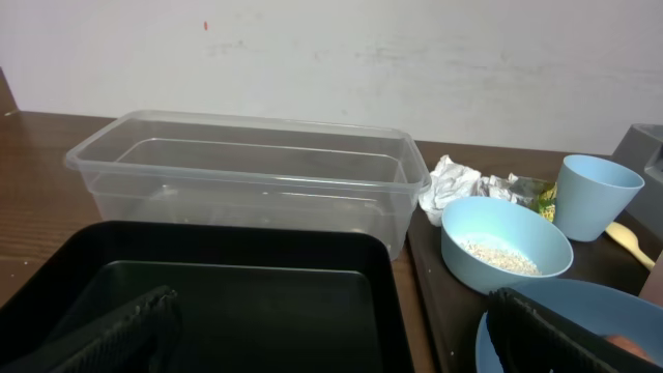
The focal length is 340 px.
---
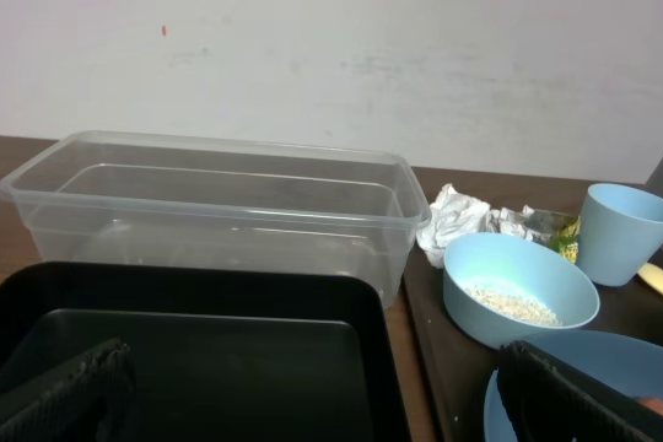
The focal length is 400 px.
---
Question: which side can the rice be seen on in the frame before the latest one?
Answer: Right

